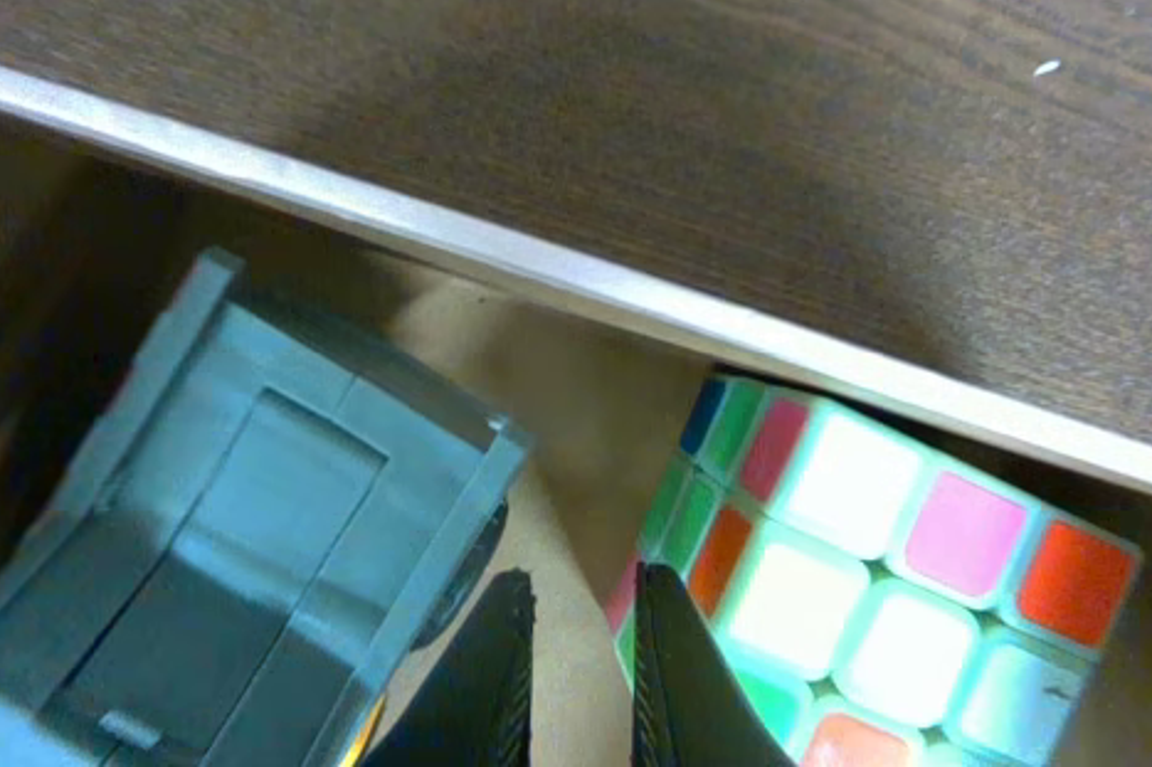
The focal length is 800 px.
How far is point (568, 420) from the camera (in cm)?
16.8
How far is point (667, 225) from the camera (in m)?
0.169
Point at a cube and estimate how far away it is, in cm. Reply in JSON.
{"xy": [909, 639], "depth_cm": 11.4}
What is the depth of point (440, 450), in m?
0.103
